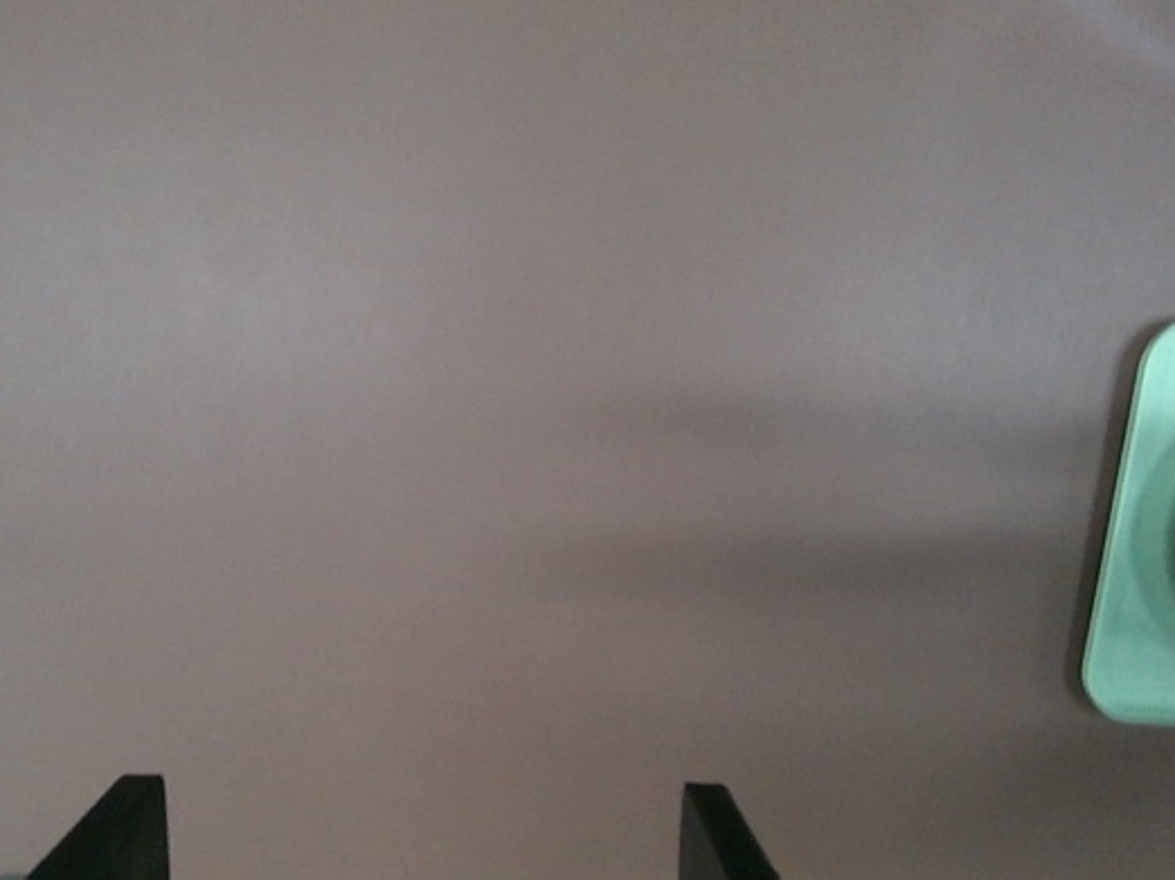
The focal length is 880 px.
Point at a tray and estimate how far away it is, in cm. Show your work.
Position in the image: (1137, 539)
Endpoints: (1133, 367), (1133, 723)
Apparent span = 723 - 367 = 356 px
Real span ≈ 23.8 cm
Distance from the camera = focal length · real span / apparent span = 880 · 23.8 / 356 = 58.8 cm
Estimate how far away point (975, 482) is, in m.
0.57
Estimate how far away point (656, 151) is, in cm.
53.6
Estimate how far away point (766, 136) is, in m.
0.53
